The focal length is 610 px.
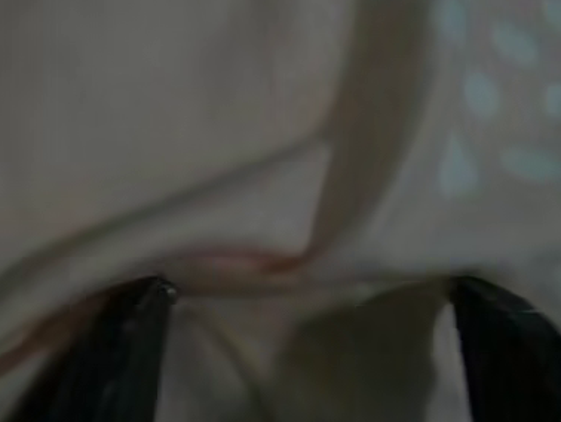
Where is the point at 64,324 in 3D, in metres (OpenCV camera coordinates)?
(-0.034, 0.018, 0.093)

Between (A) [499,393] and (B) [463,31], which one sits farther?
(B) [463,31]

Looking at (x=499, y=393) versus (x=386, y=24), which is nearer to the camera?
(x=499, y=393)

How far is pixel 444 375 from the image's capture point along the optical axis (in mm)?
110

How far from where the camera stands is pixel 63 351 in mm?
91

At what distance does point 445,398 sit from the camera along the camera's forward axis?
10.7cm

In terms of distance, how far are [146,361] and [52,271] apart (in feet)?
0.065

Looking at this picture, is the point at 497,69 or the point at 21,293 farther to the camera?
the point at 497,69

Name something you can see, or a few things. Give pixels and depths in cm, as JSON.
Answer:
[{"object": "pink cover", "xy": [379, 173], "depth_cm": 10.3}]

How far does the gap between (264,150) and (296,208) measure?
1.1 cm

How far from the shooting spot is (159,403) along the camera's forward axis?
0.099 m

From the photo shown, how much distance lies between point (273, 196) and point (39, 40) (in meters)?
0.047

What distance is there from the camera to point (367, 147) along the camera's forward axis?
105 mm

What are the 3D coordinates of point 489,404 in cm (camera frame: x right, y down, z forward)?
(3.2, 3.0, 9.4)

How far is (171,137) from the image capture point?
10.1cm

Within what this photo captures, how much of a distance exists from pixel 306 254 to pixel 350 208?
0.011 m

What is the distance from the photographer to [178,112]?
10.1 centimetres

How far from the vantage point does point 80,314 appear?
0.095m
